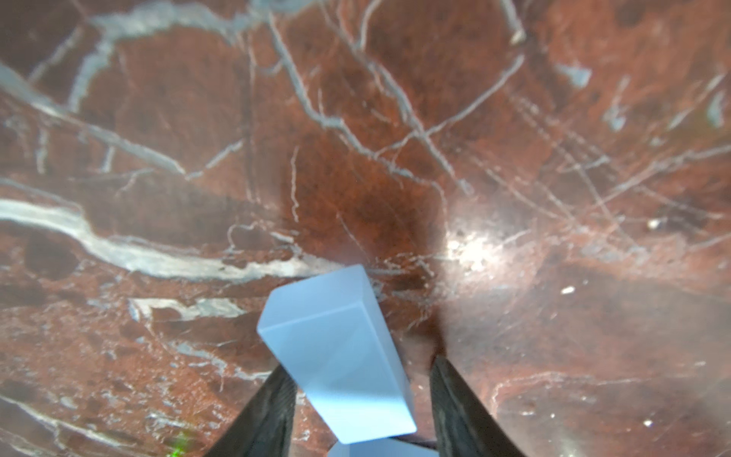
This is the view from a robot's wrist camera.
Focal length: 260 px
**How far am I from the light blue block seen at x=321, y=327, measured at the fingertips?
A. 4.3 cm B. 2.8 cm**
A.

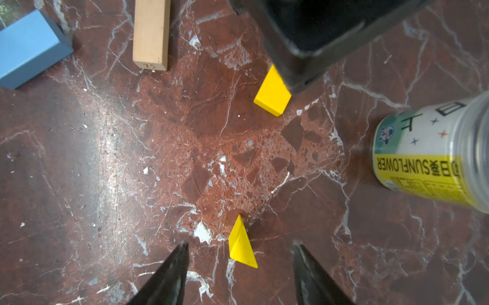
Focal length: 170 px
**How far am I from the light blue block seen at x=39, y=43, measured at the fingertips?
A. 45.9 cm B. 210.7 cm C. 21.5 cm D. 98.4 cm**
C.

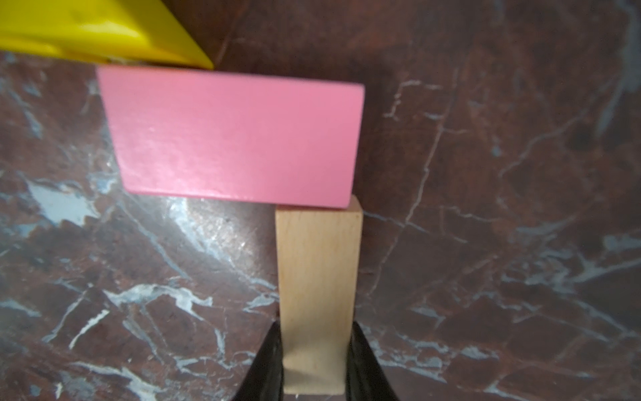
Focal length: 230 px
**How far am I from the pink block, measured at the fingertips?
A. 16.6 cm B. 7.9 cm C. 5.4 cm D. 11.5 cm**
B.

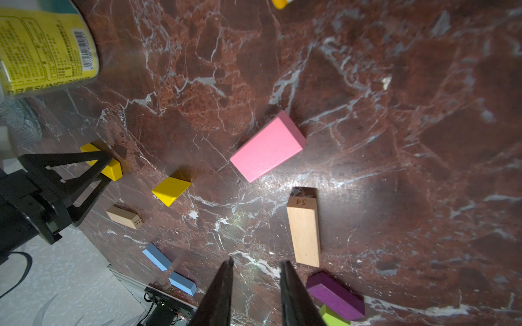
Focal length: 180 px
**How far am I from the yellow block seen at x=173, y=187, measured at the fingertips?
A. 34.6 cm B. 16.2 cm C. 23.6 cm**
B.

